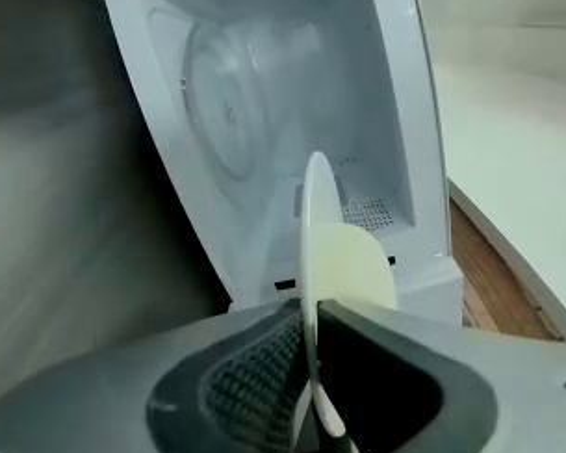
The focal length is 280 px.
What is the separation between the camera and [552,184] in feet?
2.880

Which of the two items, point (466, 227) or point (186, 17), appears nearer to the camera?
point (186, 17)

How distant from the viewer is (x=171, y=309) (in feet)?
0.805

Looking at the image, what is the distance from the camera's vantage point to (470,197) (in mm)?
1032

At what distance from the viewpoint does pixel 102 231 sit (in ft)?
0.610

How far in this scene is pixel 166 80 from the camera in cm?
20.6

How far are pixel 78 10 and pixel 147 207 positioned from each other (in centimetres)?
17.7

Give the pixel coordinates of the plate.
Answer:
(318, 220)

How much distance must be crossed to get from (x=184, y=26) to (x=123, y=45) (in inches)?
3.49

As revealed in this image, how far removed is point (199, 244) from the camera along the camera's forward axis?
1.022 feet

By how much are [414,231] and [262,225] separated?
0.592ft

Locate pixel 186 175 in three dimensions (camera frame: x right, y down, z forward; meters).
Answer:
(-0.088, -0.044, 0.248)

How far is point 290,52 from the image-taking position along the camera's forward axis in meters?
0.404

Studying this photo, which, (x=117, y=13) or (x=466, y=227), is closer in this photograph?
(x=117, y=13)

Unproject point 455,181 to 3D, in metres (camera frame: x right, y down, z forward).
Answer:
(0.797, -0.185, 1.151)

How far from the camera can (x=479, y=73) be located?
2.272 meters

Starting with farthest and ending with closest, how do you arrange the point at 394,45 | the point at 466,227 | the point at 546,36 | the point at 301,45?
the point at 546,36, the point at 466,227, the point at 301,45, the point at 394,45

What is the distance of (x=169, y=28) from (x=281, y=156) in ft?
0.996
